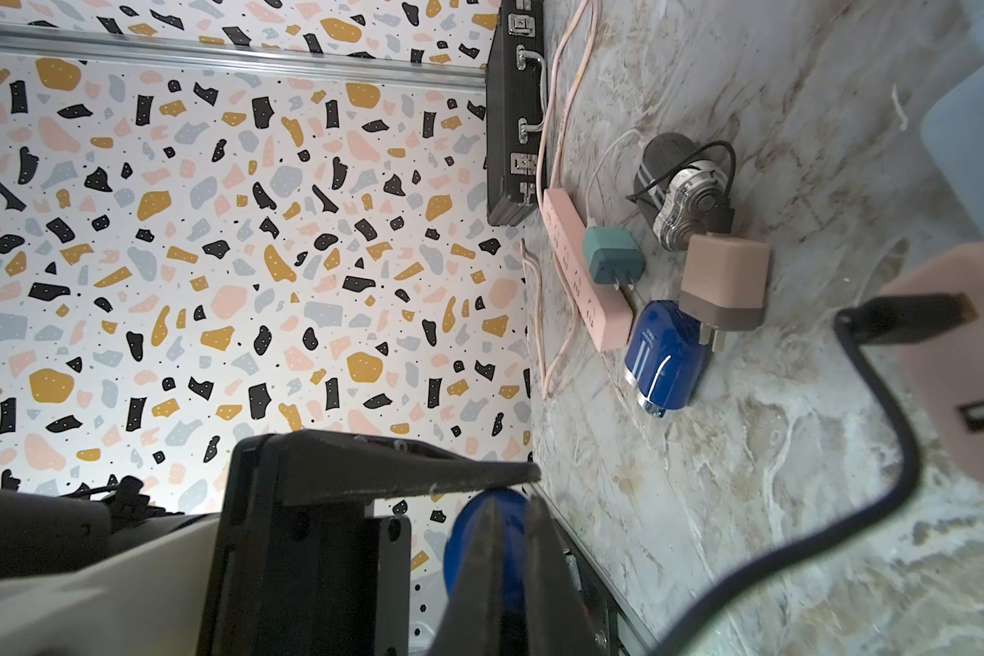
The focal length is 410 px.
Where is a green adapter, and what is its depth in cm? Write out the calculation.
Position in the image: (611, 256)
Endpoints: (584, 255), (643, 255)
Span in the image = 643 - 584 = 59 px
Real span ~ 4.8 cm
Depth = focal length * real span / span in the image = 410 * 4.8 / 59 = 33.4 cm
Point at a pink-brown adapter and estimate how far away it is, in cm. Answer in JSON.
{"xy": [725, 282], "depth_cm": 21.4}
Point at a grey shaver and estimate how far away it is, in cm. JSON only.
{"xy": [681, 193], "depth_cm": 24.2}
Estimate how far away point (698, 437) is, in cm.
27.7
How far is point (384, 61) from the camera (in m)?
0.808
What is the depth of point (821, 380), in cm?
18.9
